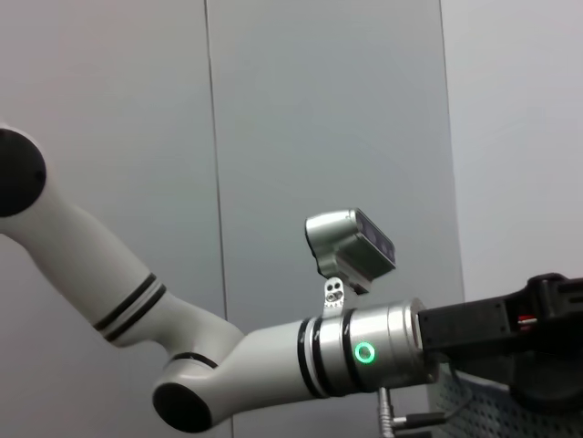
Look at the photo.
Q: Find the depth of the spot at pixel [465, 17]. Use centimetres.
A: 86.9 cm
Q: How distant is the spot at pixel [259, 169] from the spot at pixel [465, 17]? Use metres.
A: 0.401 m
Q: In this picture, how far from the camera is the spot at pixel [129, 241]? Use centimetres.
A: 76.1 cm
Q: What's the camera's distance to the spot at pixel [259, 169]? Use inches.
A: 32.4 in
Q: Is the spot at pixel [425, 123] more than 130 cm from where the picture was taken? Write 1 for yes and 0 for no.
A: 0
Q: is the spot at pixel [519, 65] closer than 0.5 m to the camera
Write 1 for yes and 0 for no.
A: 0
